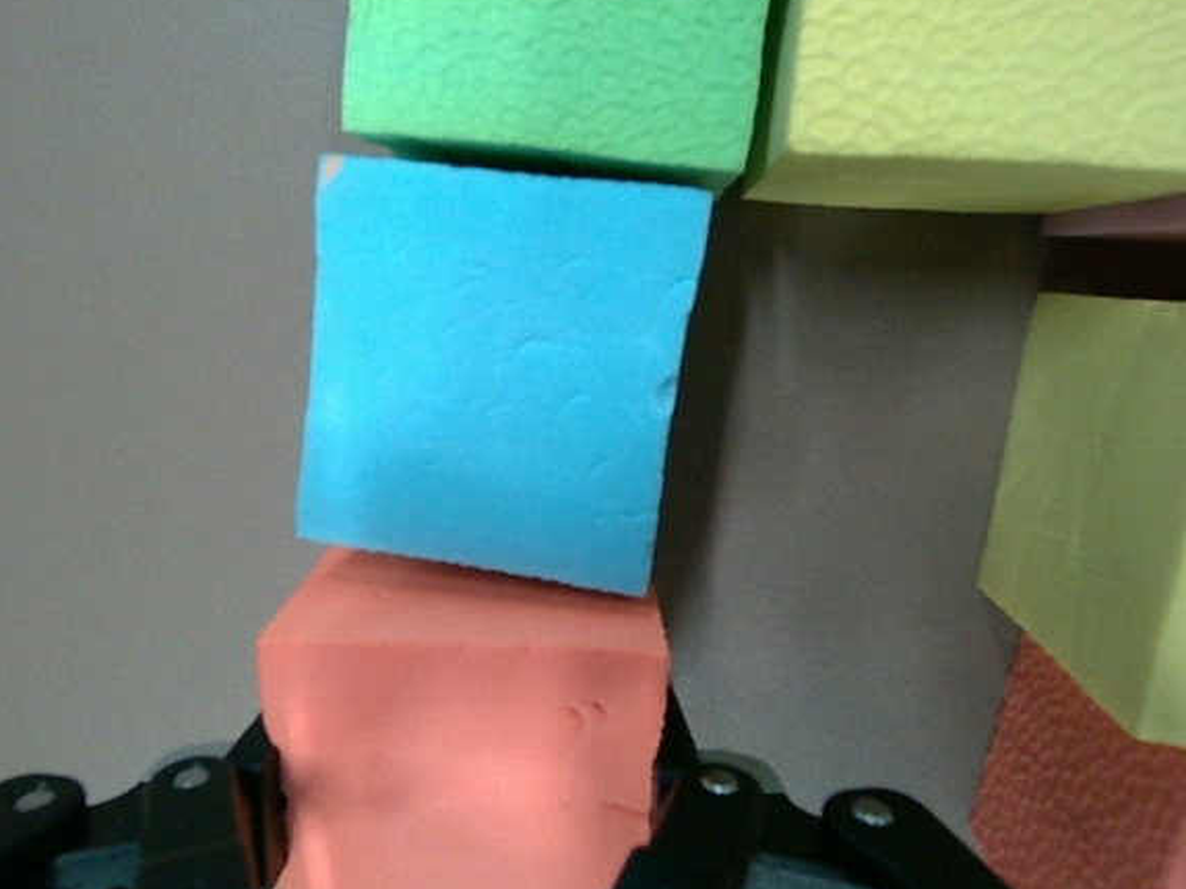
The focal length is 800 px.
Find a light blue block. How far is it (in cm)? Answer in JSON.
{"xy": [494, 404], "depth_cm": 12.4}
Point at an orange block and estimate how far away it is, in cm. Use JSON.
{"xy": [463, 714], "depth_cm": 12.0}
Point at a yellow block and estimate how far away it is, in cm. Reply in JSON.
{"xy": [988, 54], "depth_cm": 9.6}
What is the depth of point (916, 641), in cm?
17.7
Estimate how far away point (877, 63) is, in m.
0.10
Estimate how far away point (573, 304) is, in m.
0.12
